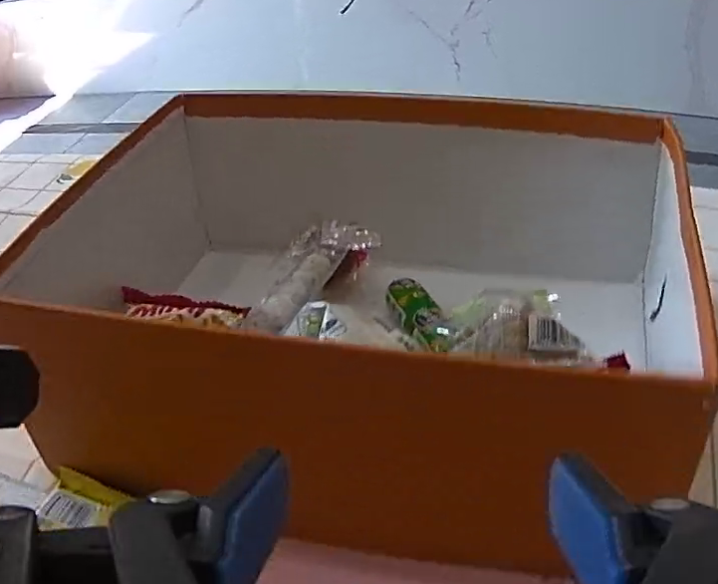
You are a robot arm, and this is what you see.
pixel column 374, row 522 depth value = 28.4 centimetres
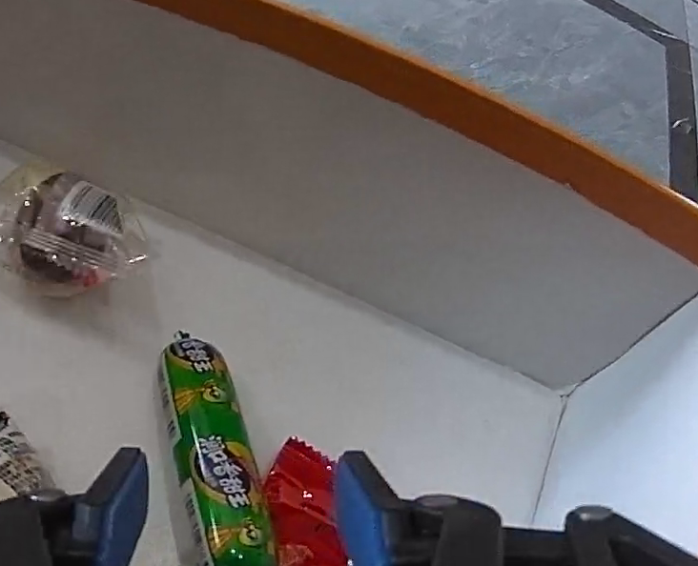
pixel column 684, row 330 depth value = 19.3 centimetres
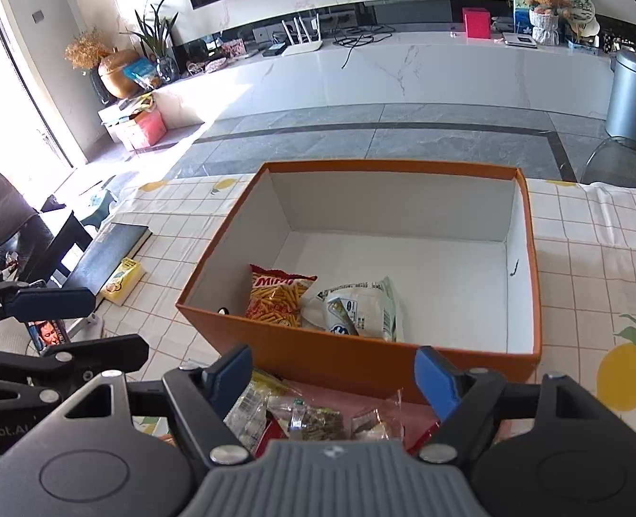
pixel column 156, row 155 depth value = 184.9 centimetres
